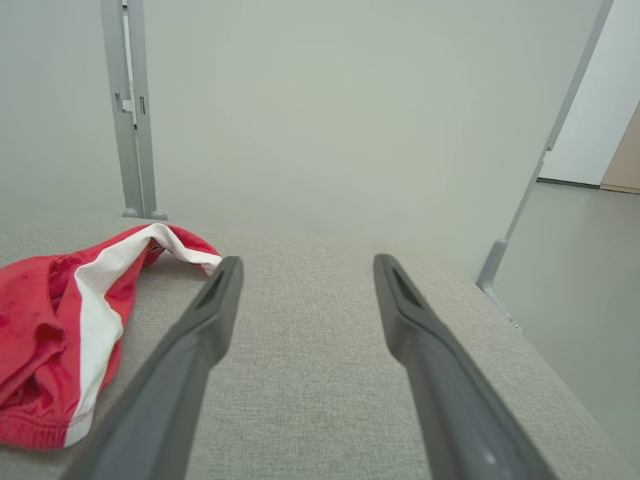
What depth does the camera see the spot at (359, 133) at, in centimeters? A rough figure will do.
about 78 centimeters
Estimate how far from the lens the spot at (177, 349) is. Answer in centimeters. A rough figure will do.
about 7 centimeters
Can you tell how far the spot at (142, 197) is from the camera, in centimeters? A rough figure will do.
about 78 centimeters
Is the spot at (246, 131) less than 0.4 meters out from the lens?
no
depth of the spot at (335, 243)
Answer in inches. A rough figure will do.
about 19 inches
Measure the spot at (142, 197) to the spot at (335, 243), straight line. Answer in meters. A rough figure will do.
about 0.55 meters
